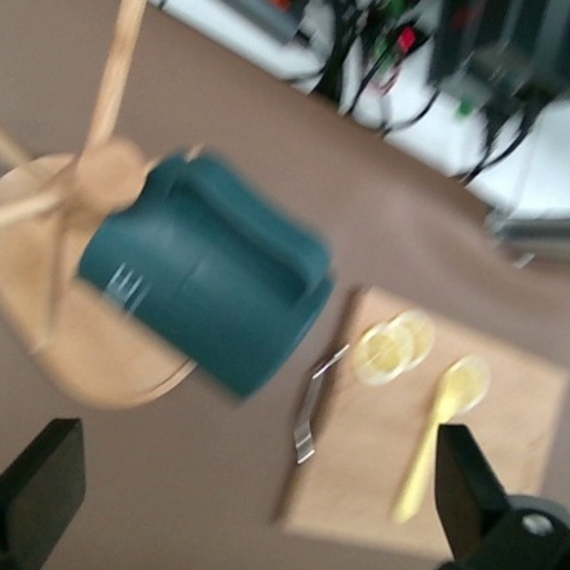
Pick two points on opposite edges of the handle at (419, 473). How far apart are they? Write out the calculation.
Physical size ≈ 10.0 cm
Edges: (400, 522), (437, 430)
Apparent size = √((437 - 400)² + (522 - 430)²) = 99 px
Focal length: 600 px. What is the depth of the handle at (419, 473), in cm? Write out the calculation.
Depth = focal length · physical size / apparent size = 600 · 10.0 / 99 = 60.6 cm
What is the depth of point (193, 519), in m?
0.529
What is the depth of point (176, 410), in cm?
52.2
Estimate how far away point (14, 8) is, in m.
0.459
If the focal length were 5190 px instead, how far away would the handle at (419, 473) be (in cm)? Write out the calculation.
Depth = focal length · physical size / apparent size = 5190 · 10.0 / 99 = 524.2 cm
